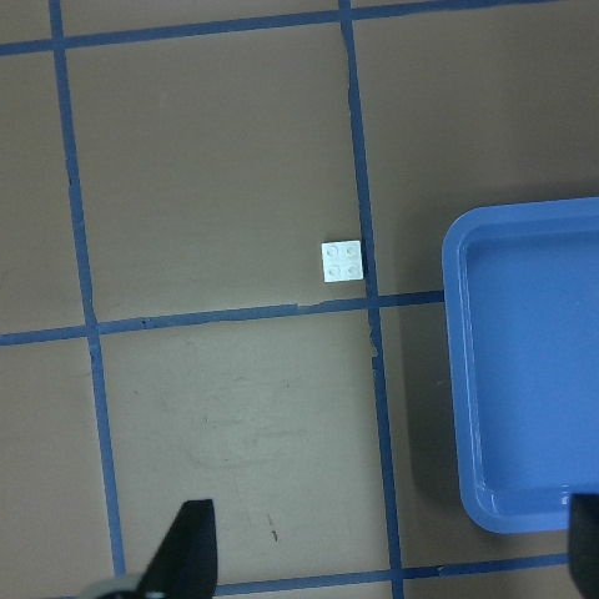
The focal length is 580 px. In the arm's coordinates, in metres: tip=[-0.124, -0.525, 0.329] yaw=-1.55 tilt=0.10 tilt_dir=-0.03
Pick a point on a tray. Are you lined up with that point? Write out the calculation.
Tray: at (593, 306)
Spot straight below the gripper: (359, 364)
Offset right in the image ≈ 0.199 m
Offset up in the image ≈ 0.045 m
Image right, in the arm's axes = (cos(yaw), sin(yaw)) = (cos(-1.55), sin(-1.55)) = (0.021, -1.000)
Image up, in the arm's axes = (-sin(yaw), cos(yaw)) = (1.000, 0.021)
Move = offset right × image right + offset up × image up = 0.199 × (0.021, -1.000) + 0.045 × (1.000, 0.021) = (0.049, -0.198) m
Goal = tip + move = (-0.124, -0.525) + (0.049, -0.198) = (-0.075, -0.723) m
Distance to move = √(0.049² + (-0.198)²) = 0.204 m
Lined up (within 0.02 m)? 0.204 ≥ 0.02, so no
